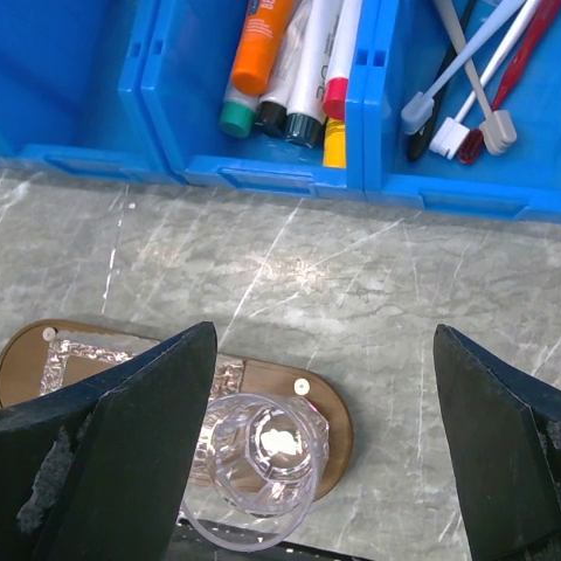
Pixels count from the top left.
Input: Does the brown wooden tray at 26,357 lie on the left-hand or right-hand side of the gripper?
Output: Left
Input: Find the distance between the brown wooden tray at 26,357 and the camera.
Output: 38 cm
